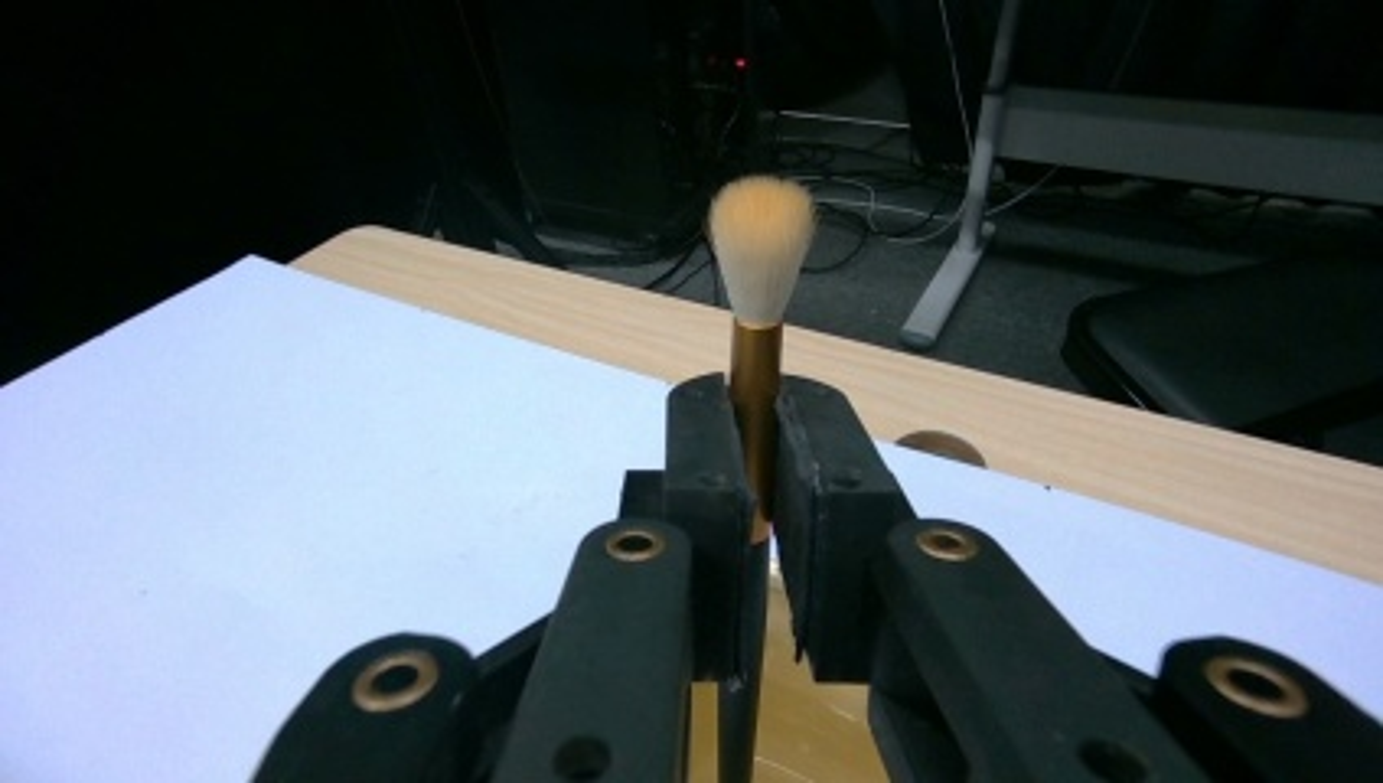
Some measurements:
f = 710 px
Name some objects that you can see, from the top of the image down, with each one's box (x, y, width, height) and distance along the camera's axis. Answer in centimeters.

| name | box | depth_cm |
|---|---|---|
| black computer tower | [486, 0, 267, 248] | 151.9 |
| gray metal stand | [900, 0, 483, 349] | 125.9 |
| white paper sheet | [0, 258, 1383, 525] | 37.8 |
| black chair | [1060, 258, 323, 189] | 68.9 |

